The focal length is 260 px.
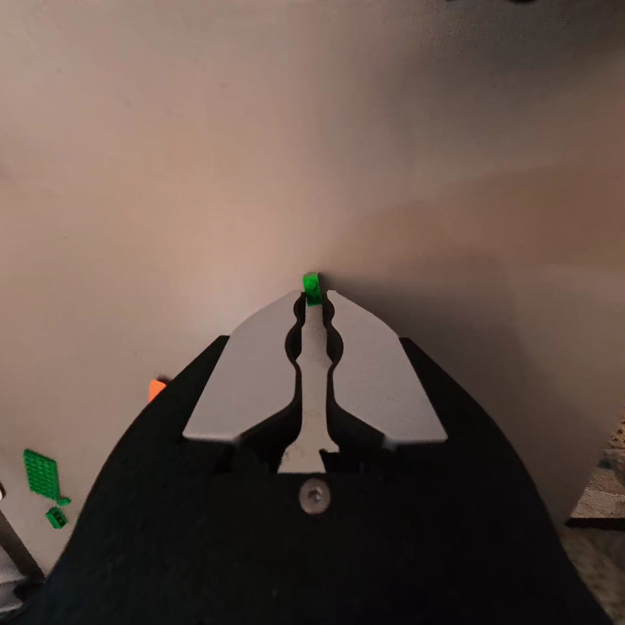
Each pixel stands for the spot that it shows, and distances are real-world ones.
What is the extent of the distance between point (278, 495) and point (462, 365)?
0.448 feet

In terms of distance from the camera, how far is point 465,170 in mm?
117

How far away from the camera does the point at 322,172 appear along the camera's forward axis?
127 mm

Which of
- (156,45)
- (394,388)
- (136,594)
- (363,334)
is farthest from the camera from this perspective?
(156,45)

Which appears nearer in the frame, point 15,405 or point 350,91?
point 350,91

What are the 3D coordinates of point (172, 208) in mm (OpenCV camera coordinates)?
(-78, -58, 147)

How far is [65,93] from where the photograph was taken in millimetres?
134

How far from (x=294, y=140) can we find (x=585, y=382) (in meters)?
0.195

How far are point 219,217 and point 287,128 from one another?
0.056 m

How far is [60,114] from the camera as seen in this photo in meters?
0.138

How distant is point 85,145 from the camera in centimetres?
14.2

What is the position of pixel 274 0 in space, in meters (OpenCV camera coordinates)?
(-0.016, -0.126, 0.107)

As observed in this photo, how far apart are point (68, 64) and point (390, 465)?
0.217 metres

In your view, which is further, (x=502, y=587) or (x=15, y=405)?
(x=15, y=405)

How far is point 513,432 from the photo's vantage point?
0.161 metres

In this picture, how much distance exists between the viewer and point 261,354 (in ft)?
0.287

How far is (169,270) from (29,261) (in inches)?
4.11

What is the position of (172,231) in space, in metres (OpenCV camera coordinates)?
(-0.081, -0.046, 0.152)

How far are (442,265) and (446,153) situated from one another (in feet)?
0.163

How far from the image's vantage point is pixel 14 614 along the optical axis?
35.2 centimetres

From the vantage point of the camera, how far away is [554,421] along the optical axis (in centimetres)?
15.3

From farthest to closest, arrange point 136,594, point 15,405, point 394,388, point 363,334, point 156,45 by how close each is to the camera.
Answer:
point 15,405, point 156,45, point 363,334, point 394,388, point 136,594

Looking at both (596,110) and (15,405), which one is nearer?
(596,110)
